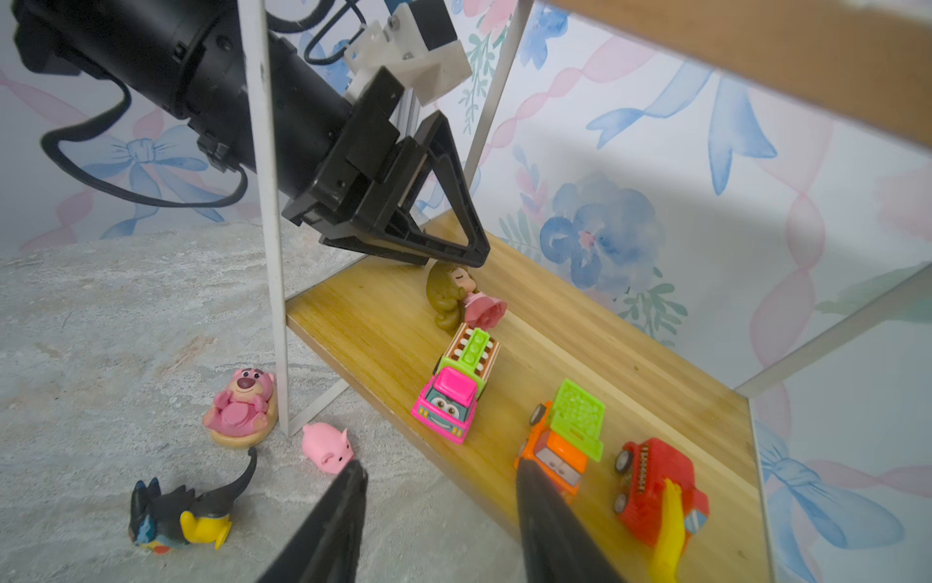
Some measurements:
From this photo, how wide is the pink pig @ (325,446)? ~4.2 centimeters
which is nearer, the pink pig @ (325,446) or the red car the red car
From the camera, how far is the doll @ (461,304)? ~21.3 centimeters
